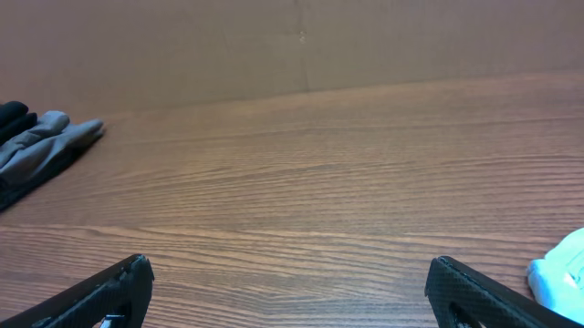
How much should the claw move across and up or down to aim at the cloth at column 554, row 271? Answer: You'd go 19.2 centimeters to the right and 9.0 centimeters down.
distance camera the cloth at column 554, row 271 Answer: It's 21.3 centimeters away.
